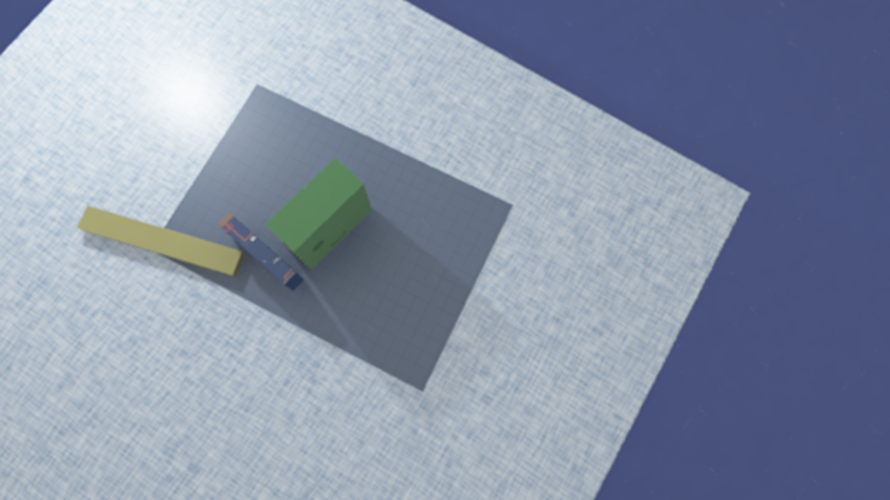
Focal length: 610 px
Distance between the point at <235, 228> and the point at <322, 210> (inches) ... 5.4 inches
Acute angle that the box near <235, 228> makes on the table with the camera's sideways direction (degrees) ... 40°
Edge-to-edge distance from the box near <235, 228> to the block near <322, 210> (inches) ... 0.6 inches
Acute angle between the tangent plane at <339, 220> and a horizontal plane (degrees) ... 90°
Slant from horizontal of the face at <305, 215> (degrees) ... 0°
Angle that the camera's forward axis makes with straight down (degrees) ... 13°
